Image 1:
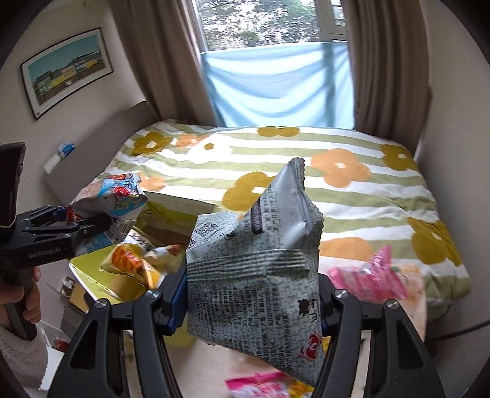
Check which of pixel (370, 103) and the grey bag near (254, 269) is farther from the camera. Pixel (370, 103).
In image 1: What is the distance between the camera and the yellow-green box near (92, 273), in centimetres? 31.4 cm.
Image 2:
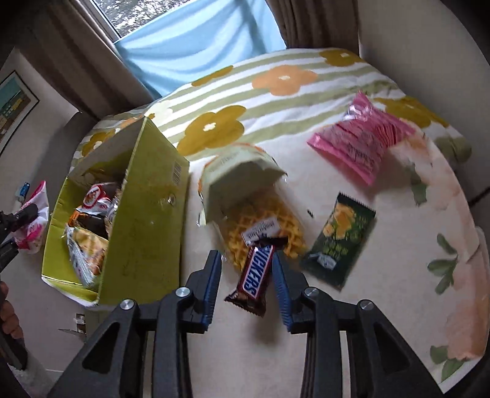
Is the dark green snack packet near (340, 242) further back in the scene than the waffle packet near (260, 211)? No.
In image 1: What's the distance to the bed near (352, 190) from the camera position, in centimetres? 62.5 cm.
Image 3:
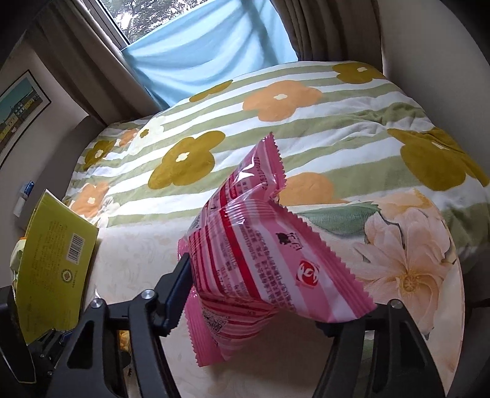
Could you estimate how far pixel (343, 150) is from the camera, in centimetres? 31.7 cm.
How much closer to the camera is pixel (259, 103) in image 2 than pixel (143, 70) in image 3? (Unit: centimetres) 30.3 cm.
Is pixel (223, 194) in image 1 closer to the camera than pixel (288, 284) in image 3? No.
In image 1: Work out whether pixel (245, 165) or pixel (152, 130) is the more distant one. Pixel (152, 130).
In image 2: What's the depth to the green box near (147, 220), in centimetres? 18.1 cm.
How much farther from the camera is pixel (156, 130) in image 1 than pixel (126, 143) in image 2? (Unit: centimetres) 90.6 cm.
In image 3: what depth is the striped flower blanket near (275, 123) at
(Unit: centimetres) 48.0 cm.
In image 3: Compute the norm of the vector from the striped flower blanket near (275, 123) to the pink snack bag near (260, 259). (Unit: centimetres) 48.8 cm.
